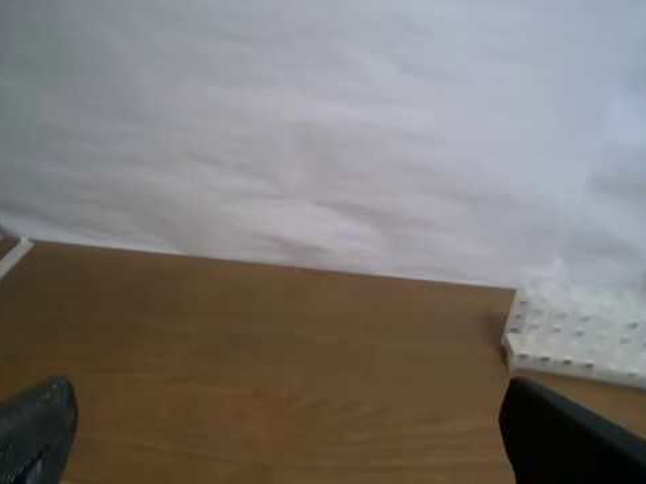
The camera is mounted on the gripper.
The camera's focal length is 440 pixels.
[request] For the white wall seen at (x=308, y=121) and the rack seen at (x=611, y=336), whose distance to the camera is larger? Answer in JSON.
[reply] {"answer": "white wall"}
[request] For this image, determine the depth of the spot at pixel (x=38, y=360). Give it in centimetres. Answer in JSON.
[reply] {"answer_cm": 44.1}
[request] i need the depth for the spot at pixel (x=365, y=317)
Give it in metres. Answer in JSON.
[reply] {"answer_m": 0.564}
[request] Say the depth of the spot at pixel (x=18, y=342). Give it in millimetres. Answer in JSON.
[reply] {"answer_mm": 463}
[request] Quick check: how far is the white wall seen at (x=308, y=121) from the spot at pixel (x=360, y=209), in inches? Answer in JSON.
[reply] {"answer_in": 5.6}
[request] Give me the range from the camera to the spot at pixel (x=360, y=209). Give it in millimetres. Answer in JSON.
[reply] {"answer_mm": 626}
